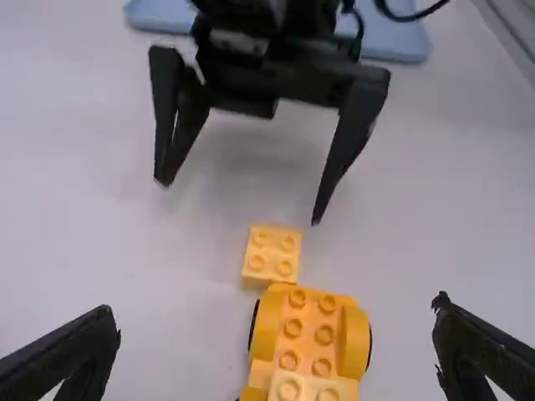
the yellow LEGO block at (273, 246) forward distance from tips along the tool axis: 0.10 m
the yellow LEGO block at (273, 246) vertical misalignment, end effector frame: 0.04 m down
